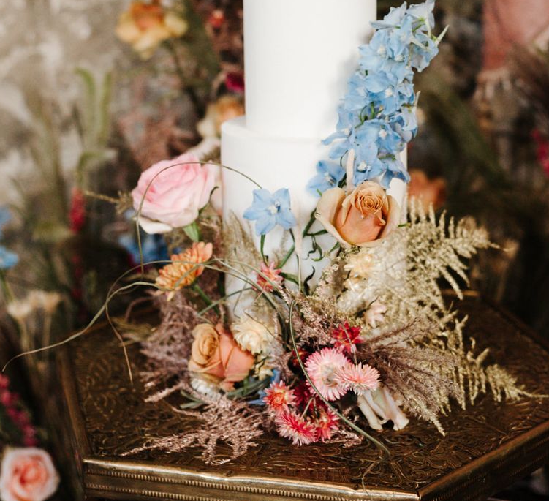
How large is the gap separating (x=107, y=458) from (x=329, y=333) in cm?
29

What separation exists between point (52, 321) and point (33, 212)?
9.3 inches

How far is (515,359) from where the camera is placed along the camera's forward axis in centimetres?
100

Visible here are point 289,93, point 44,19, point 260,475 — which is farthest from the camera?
point 44,19

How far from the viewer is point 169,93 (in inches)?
55.8

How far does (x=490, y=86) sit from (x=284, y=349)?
0.93 meters

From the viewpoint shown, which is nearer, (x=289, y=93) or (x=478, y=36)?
(x=289, y=93)

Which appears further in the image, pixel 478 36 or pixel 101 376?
pixel 478 36

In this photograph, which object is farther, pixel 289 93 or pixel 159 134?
pixel 159 134

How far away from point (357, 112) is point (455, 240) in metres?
0.20

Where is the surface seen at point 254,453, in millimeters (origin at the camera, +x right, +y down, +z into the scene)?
(-23, 235, 776)

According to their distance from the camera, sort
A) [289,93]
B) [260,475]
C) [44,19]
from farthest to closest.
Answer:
[44,19], [289,93], [260,475]

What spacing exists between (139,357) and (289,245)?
333 millimetres

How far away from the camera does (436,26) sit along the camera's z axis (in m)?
1.47

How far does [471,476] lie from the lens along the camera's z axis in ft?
2.41

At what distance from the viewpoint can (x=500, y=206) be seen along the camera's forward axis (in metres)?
1.44

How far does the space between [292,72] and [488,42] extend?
2.59 ft

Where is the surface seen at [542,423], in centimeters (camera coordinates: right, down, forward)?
(33, 21, 82)

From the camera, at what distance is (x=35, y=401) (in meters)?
1.45

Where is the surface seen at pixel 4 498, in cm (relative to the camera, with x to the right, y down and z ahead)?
(-56, 51, 139)

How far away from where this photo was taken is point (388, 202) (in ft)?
2.50

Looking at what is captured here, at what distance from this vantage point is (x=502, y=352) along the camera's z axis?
1021mm

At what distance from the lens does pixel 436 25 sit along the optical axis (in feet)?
4.80
